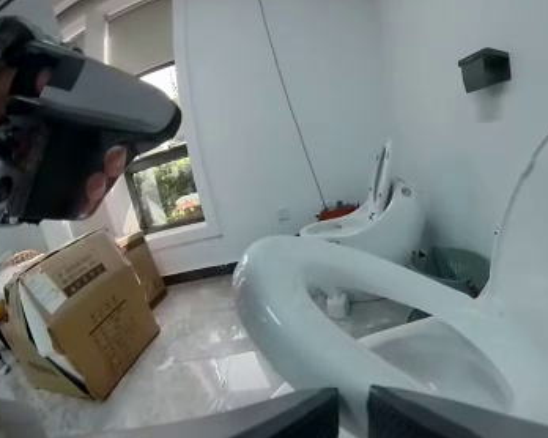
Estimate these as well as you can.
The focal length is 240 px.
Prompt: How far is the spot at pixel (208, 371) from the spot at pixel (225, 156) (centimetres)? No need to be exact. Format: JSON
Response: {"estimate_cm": 145}

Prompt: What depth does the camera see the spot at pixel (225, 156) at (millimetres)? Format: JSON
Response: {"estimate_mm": 1883}

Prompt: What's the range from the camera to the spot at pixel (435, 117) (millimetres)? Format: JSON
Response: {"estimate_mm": 1031}

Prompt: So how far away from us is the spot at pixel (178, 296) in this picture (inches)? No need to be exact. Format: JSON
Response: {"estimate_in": 72}

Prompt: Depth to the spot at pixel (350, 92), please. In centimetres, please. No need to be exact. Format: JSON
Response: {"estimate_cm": 166}

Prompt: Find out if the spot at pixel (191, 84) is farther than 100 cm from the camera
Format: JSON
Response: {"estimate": true}

